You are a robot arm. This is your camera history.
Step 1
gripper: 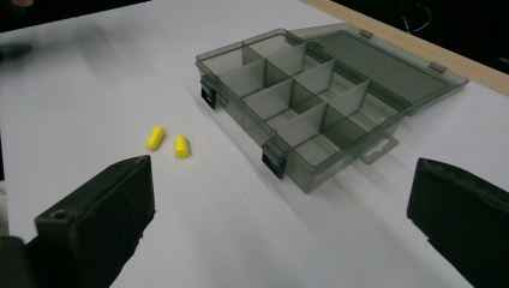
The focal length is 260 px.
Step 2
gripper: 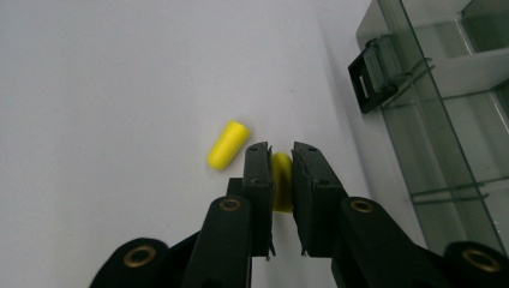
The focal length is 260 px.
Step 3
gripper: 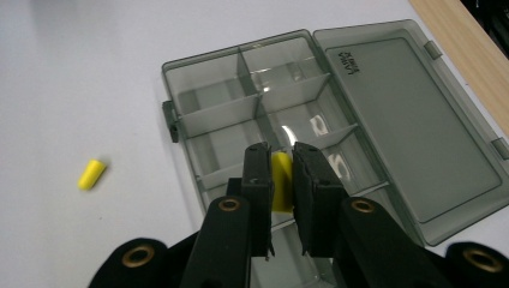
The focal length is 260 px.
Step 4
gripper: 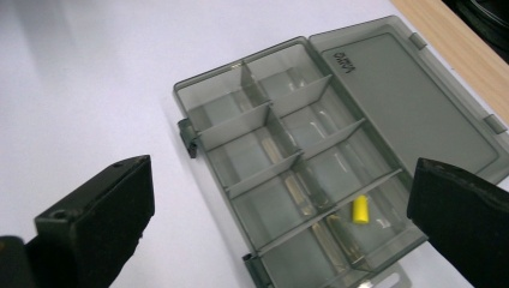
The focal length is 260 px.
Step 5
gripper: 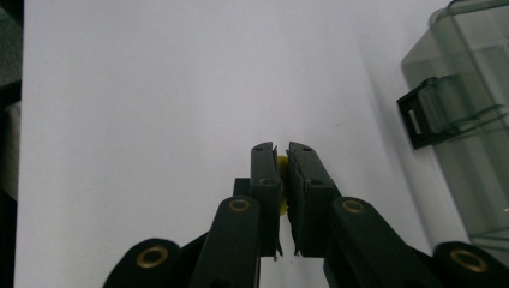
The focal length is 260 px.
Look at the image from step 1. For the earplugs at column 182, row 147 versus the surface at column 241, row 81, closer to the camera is the earplugs at column 182, row 147.
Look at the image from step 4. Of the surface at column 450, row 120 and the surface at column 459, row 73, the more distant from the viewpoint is the surface at column 459, row 73.
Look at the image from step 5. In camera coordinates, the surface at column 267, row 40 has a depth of sixteen centimetres.
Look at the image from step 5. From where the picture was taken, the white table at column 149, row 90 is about fifteen centimetres away.
